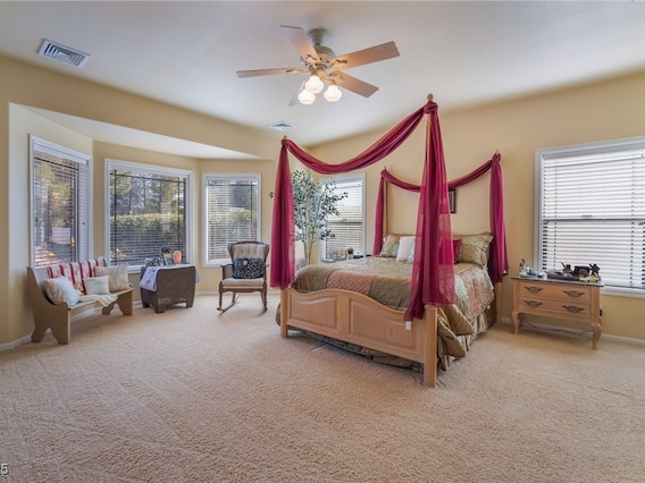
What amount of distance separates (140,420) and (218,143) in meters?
4.03

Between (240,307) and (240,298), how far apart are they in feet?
2.08

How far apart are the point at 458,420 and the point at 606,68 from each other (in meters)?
3.73

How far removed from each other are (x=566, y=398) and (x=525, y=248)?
7.22 feet

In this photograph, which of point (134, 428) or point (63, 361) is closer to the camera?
point (134, 428)

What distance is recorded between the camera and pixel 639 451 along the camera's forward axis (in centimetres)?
189

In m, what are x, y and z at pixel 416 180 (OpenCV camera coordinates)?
(1.44, -0.94, 5.06)

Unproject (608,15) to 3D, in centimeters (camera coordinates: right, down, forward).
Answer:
(216, -172, 254)

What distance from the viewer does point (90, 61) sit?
3.07m

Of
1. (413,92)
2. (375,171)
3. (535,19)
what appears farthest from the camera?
(375,171)

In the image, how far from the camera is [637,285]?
3.61 meters

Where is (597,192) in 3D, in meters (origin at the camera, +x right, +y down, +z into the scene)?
(3.11, -0.56, 3.80)

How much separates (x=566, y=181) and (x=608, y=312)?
60.8 inches

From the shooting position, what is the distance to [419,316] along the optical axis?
2637mm

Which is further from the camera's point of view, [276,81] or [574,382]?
[276,81]

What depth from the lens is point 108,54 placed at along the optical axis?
2.95 metres

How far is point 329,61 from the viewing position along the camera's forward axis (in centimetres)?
257

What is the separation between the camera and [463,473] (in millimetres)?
1684

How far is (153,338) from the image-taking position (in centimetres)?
352

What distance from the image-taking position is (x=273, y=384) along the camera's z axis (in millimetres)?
2537

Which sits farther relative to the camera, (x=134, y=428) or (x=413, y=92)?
(x=413, y=92)

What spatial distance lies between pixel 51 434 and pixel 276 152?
4.98 meters

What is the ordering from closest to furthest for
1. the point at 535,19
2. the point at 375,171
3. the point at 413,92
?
the point at 535,19
the point at 413,92
the point at 375,171
